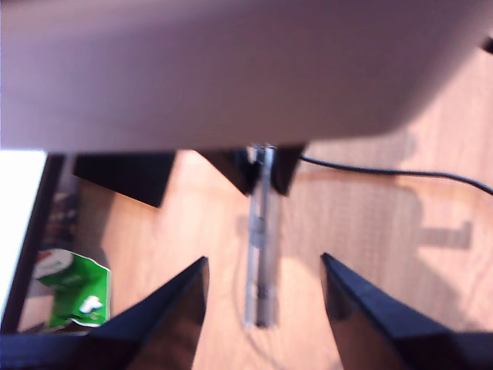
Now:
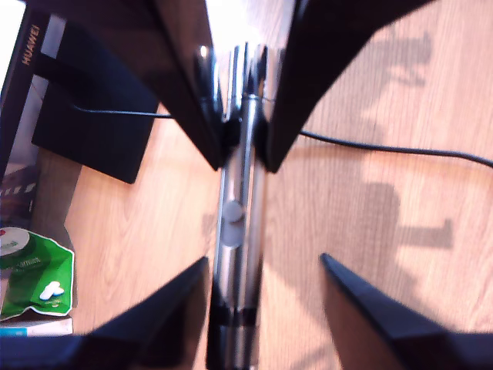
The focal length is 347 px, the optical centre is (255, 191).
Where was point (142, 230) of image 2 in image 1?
[168, 248]
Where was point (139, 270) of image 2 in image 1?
hidden
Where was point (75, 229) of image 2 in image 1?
[110, 249]
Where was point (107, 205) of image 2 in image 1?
[138, 227]
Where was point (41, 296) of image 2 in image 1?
[82, 309]
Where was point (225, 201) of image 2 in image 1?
moved
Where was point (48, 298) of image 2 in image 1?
[88, 311]
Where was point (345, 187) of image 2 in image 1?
[345, 206]
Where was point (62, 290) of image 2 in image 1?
[100, 303]
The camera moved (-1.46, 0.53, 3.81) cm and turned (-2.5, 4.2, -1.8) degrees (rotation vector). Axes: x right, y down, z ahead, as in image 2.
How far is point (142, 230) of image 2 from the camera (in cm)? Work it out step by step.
Same point in image 1: (168, 248)
Lens distortion: small
Corrected for the turn = (168, 248) rotated by (2.5, -4.2, 1.8) degrees = (139, 230)
Disparity in x = 139 - 142 = -3 px, too small to triangulate
Depth by eye ≈ 35.9 cm
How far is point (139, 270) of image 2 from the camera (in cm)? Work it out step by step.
Same point in image 1: hidden, so can't triangulate
Depth by eye ≈ 35.5 cm
